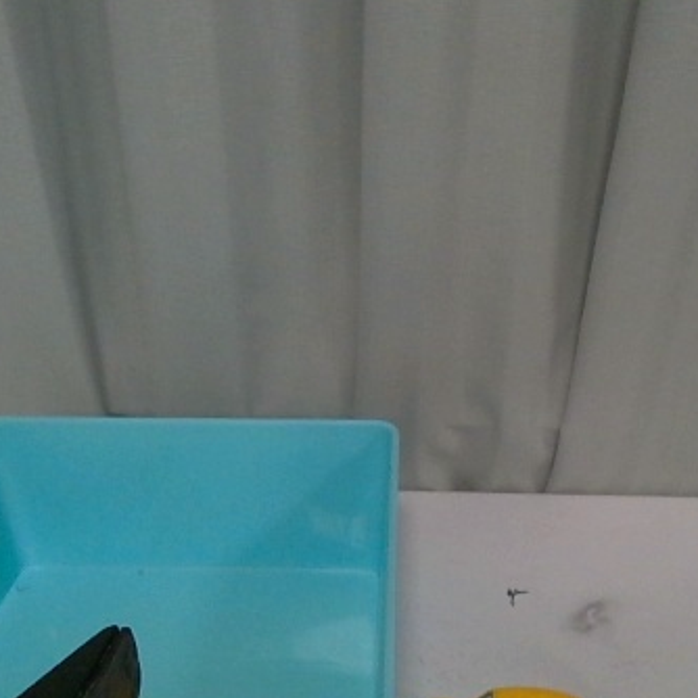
If the wrist turned the camera away from the turquoise bin at pixel 235,540, would it be turning left or right?
[a] left
[b] right
[b]

Which way should the camera pan to push the turquoise bin at pixel 235,540 further from the centre of the view, left or right?
[a] left
[b] right
[b]

